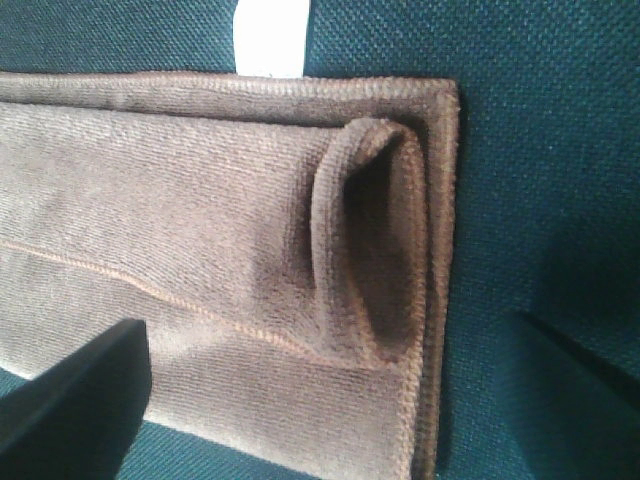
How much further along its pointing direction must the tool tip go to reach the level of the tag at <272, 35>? 59 mm
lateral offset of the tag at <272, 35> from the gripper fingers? left 13 mm
